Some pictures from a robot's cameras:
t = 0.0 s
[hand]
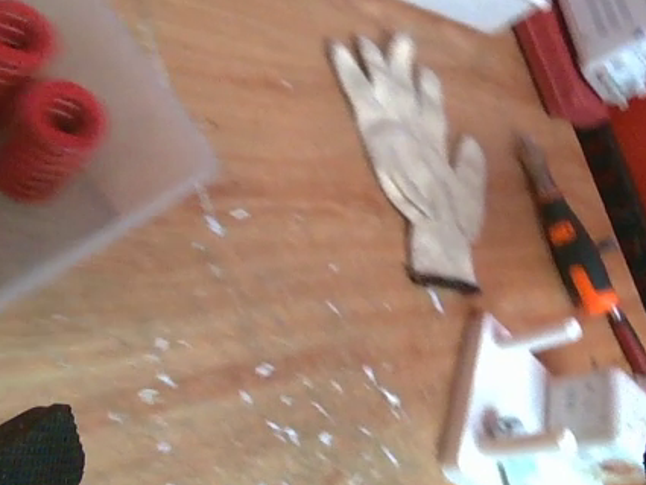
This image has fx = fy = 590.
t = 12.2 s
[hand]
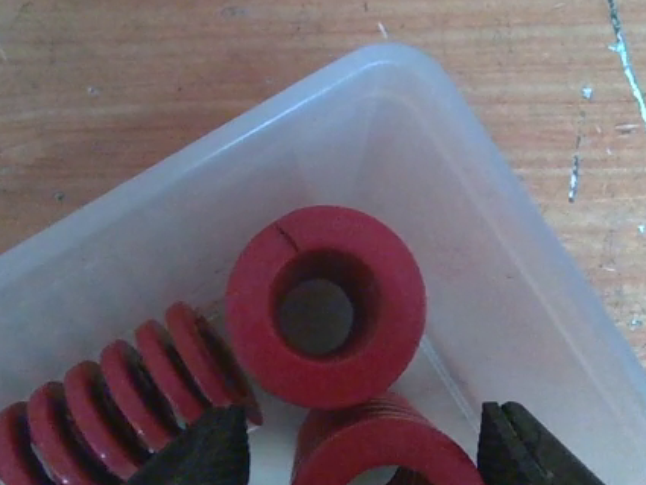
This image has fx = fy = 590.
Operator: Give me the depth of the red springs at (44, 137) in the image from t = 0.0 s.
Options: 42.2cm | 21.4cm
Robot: 21.4cm
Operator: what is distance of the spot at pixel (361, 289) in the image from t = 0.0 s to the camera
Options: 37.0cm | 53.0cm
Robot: 37.0cm
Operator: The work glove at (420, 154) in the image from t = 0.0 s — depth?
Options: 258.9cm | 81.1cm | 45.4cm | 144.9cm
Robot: 45.4cm
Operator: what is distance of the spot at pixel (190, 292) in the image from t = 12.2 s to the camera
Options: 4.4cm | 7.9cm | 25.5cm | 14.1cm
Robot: 14.1cm
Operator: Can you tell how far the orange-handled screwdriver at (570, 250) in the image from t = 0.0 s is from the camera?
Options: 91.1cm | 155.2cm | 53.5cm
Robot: 53.5cm
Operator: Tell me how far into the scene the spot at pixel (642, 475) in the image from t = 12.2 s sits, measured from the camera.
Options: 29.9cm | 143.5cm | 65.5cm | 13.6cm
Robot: 13.6cm
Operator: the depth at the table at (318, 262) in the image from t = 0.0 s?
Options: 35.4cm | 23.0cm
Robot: 35.4cm
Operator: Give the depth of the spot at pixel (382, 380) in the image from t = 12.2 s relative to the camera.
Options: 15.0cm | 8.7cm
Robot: 8.7cm
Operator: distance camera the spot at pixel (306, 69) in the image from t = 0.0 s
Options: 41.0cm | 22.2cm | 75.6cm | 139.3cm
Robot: 41.0cm
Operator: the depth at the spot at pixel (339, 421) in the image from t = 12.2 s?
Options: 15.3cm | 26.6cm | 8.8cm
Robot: 8.8cm
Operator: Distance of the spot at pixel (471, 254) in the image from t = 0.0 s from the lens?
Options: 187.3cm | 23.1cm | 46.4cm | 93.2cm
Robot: 46.4cm
